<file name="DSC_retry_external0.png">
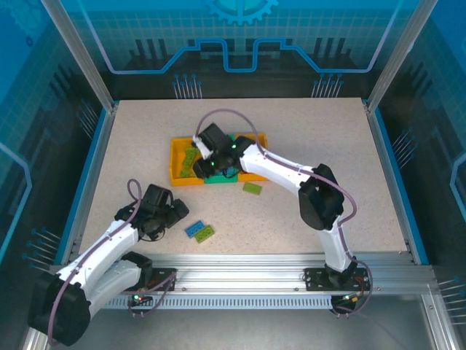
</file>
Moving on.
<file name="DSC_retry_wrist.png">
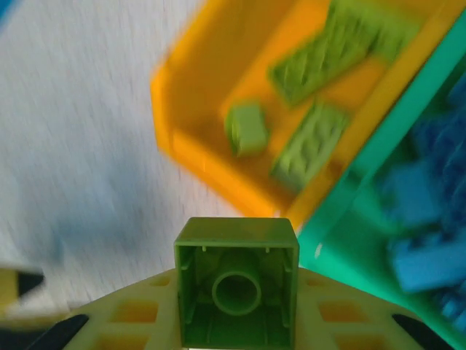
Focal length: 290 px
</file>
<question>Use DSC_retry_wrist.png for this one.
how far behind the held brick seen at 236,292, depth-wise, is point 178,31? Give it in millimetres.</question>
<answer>Around 180 mm.</answer>
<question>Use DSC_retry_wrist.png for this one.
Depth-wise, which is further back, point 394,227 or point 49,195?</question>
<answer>Point 49,195.</answer>
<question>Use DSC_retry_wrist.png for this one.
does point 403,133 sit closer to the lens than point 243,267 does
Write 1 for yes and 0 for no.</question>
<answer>0</answer>
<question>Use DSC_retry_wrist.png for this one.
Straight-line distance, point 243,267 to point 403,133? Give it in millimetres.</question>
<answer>Around 98 mm.</answer>
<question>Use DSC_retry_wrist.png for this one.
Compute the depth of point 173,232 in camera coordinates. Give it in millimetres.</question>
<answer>Around 241 mm.</answer>
